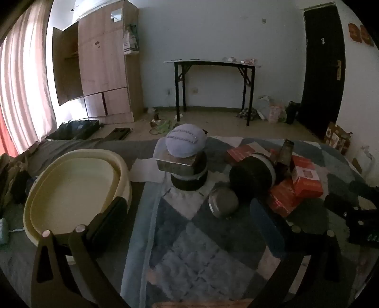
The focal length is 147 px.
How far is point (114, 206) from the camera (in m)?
0.086
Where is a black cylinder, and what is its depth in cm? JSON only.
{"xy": [250, 175], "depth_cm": 19.3}
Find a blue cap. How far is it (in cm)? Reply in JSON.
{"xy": [186, 143], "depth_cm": 19.5}
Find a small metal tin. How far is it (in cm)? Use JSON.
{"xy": [223, 201], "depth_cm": 19.9}
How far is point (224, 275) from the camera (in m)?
0.136
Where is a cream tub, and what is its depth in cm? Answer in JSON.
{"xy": [71, 180], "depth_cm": 26.6}
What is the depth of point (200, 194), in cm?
24.4
